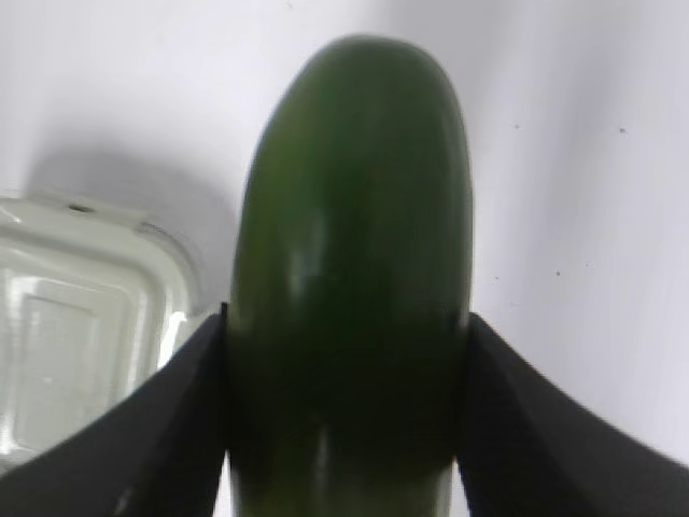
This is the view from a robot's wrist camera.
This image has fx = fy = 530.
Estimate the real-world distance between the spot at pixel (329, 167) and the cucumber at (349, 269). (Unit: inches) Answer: 0.7
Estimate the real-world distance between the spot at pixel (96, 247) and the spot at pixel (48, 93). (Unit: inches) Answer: 3.8
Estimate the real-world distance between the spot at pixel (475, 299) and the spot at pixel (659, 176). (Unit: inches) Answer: 4.0
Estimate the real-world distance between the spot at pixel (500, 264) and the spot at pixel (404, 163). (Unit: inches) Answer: 7.1
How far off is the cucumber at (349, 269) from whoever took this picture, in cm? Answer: 9.3
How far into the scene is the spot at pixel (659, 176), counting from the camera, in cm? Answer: 24.6
